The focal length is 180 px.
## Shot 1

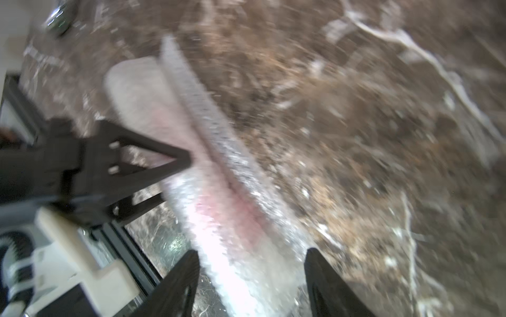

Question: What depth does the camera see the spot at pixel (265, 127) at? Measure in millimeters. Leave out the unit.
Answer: 198

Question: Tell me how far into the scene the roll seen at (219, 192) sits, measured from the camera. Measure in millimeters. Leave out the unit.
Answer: 183

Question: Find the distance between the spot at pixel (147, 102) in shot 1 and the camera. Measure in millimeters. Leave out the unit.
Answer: 197

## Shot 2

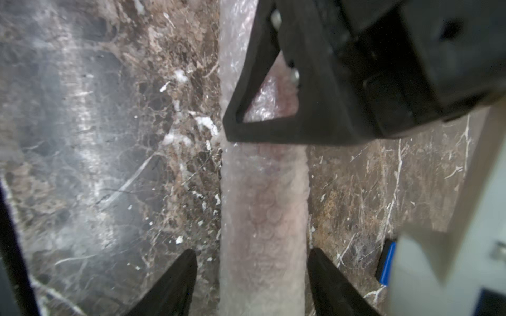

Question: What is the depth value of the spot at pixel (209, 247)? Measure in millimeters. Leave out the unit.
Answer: 156

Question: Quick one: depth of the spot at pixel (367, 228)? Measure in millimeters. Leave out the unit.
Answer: 246

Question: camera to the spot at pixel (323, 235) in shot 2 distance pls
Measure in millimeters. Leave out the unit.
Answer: 212

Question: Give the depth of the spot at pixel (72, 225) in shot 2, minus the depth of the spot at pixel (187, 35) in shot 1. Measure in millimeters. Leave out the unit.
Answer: -114

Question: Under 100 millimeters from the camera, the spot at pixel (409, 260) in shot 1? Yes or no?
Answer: no

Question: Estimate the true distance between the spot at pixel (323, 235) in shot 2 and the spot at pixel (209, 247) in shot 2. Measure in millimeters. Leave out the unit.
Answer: 135

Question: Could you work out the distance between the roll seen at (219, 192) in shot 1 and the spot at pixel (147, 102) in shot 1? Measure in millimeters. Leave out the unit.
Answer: 124

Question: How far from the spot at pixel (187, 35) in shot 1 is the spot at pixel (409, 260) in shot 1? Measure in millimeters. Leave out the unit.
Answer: 330

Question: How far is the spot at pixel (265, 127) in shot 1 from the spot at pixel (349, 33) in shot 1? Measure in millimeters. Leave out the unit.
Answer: 111

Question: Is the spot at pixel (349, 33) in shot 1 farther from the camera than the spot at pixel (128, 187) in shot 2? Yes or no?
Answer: yes

